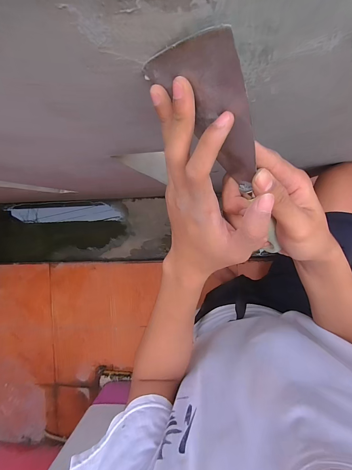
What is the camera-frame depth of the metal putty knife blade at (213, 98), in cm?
17.8
